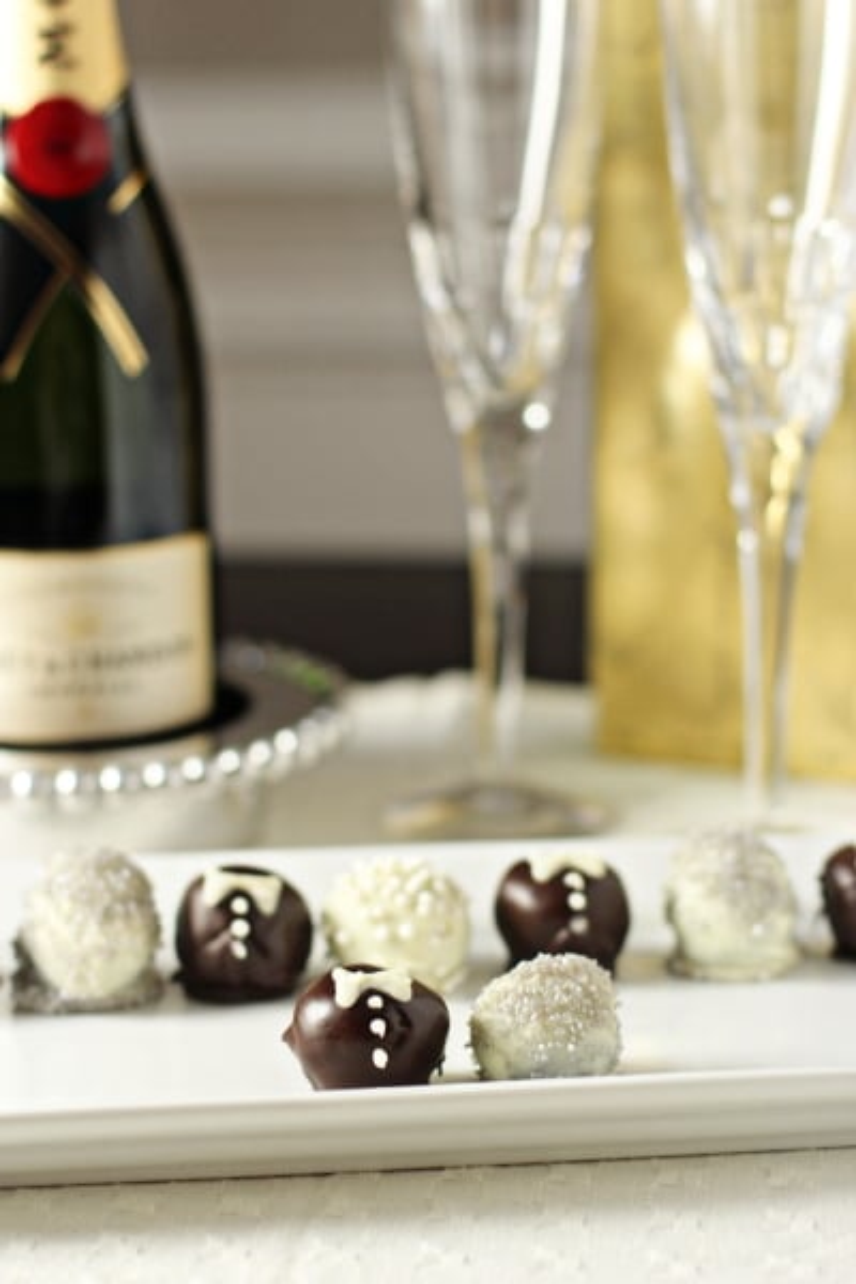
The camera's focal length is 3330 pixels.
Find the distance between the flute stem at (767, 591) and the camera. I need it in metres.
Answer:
around 0.891 m
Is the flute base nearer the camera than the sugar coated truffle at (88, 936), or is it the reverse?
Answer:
the sugar coated truffle
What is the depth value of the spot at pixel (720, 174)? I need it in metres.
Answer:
around 0.812 m
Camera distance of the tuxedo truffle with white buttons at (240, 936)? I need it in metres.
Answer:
around 0.726 m
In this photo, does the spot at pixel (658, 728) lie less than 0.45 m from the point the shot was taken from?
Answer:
no
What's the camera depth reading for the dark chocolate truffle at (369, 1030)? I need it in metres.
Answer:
around 0.660 m
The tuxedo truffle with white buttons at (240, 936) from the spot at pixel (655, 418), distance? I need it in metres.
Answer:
around 0.316 m
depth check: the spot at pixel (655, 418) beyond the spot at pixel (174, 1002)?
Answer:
yes
